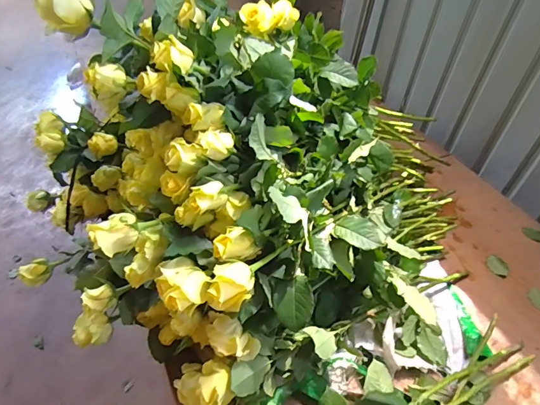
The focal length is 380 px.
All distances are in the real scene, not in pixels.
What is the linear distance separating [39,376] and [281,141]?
1.310 m

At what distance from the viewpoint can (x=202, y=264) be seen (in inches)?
17.74

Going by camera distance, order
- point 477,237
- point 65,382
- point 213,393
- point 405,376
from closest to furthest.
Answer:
1. point 213,393
2. point 405,376
3. point 477,237
4. point 65,382

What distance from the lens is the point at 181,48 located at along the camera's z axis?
48.9cm

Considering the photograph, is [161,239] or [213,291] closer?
[213,291]

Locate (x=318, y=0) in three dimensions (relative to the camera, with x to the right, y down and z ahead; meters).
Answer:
(0.254, -1.092, 2.063)

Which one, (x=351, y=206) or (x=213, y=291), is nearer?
(x=213, y=291)

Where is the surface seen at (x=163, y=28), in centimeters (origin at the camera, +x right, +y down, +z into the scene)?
(-13.8, -22.5, 47.8)

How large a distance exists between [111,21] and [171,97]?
0.110 m

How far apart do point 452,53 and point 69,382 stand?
1639 mm

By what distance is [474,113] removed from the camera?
1.168 meters

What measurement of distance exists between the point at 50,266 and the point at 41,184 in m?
1.510

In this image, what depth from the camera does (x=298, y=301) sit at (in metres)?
0.457

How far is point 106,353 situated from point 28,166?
1214 mm

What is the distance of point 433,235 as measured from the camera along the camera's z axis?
78.4cm

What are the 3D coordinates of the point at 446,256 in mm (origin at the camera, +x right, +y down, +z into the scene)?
(366, 114, 821)

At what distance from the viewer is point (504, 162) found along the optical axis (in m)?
1.125

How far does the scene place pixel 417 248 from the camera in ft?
2.546

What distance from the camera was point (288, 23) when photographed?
59.9cm

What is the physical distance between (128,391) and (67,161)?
91.1cm

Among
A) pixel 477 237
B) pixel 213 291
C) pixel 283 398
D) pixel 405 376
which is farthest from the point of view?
pixel 477 237

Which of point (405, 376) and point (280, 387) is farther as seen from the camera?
point (405, 376)

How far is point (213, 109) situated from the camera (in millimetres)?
480
